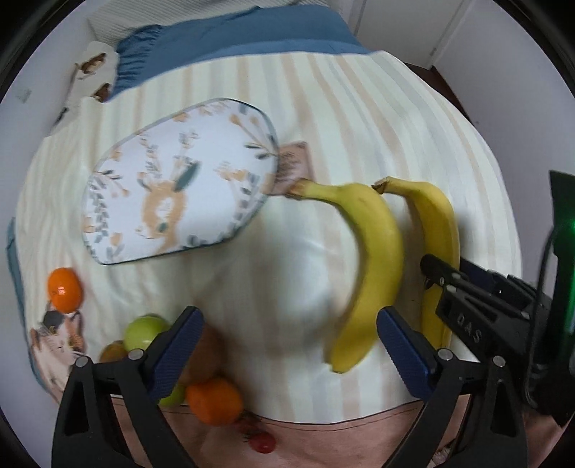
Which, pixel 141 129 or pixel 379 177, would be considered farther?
pixel 141 129

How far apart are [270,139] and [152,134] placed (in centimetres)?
16.3

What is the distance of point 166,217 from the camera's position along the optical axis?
0.668ft

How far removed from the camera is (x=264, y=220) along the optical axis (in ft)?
0.62

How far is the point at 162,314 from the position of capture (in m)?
0.20

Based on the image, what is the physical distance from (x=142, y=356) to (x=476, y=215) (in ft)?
0.89

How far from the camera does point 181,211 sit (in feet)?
0.66

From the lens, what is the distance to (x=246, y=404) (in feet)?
0.59

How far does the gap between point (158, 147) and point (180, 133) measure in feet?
0.11

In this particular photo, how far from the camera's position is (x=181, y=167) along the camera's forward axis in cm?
21.1

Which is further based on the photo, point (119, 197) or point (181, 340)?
point (119, 197)

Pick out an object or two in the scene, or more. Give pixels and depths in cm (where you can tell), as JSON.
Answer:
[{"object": "flat deer-print cushion", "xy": [176, 187], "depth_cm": 20.8}, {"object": "small pink tag", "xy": [295, 164], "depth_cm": 19.4}, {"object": "brown kiwi", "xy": [205, 356], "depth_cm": 16.3}, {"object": "small red fruit", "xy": [264, 443]}]

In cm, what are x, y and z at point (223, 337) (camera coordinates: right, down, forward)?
(-6.1, 8.8, 18.8)

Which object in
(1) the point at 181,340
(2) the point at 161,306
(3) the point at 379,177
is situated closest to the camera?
(1) the point at 181,340

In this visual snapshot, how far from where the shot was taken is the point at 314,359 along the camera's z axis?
0.17m

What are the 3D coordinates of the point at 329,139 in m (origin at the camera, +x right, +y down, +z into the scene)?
(0.039, -0.100, 0.193)

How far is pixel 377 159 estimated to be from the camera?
18.1 centimetres

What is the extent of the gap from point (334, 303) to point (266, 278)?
0.06 m
